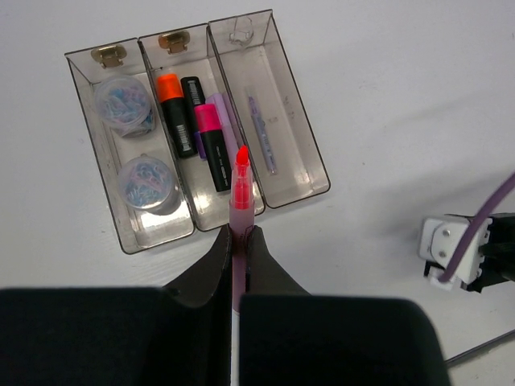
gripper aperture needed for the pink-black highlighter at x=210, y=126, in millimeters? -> 25 millimeters
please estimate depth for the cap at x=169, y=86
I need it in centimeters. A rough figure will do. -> 39 centimeters
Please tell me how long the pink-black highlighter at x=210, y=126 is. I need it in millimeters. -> 105 millimeters
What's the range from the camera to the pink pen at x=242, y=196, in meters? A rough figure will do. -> 0.13 meters
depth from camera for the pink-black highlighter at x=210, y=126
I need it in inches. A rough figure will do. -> 15 inches
